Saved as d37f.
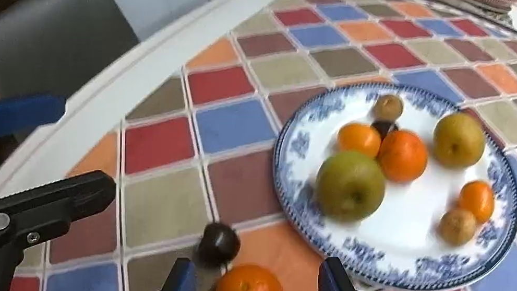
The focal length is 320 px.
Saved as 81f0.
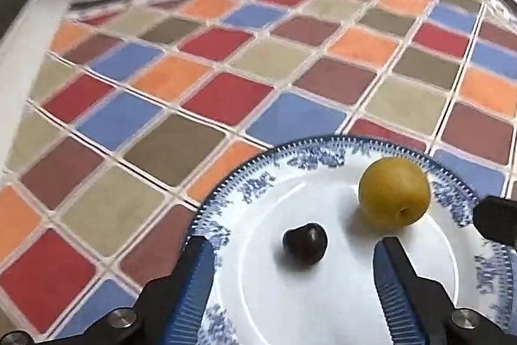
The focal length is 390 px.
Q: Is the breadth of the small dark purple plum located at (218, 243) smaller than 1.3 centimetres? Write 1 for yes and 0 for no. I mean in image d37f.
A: 0
